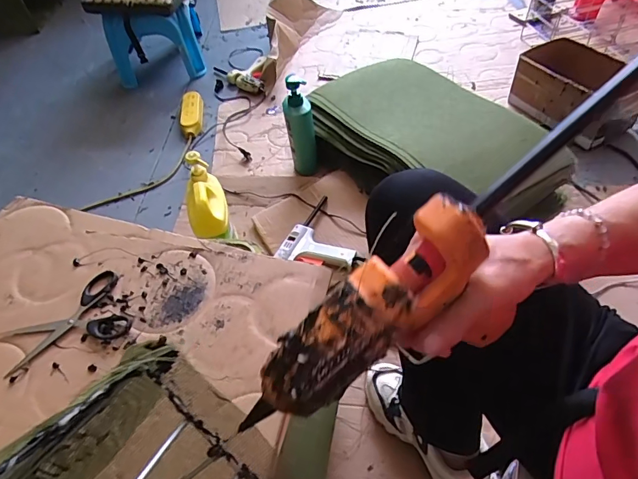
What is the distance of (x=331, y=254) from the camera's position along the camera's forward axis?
0.924 metres

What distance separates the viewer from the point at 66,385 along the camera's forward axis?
1.550 feet

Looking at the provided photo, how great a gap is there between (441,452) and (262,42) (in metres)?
1.398

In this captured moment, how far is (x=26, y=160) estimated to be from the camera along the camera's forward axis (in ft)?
4.171

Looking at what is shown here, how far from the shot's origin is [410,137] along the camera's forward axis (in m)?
0.944

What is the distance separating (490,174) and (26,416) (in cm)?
86.1

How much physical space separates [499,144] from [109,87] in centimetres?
123.3

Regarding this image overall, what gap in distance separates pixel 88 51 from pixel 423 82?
126.4 cm

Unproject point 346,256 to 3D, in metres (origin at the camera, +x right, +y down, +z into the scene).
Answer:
(0.057, 0.035, 0.919)

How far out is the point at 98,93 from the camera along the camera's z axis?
1443 mm

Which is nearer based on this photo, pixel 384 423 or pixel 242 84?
pixel 384 423

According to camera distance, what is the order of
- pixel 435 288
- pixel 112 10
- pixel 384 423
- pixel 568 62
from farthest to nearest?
pixel 112 10, pixel 568 62, pixel 384 423, pixel 435 288

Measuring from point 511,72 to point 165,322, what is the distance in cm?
130.0

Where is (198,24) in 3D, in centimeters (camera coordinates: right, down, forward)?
(-43.6, -77.9, 158.4)

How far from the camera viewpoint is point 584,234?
306 millimetres

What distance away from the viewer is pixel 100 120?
1.342m

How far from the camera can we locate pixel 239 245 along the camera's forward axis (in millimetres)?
619

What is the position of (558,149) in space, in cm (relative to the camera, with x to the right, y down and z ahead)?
(49.9, -18.8, 91.3)

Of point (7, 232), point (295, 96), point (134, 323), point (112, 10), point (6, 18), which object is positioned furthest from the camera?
point (6, 18)

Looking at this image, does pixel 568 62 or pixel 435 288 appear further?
pixel 568 62

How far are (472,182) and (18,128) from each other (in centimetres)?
135.7

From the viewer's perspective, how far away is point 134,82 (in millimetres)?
1441

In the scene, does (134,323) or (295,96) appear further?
(295,96)
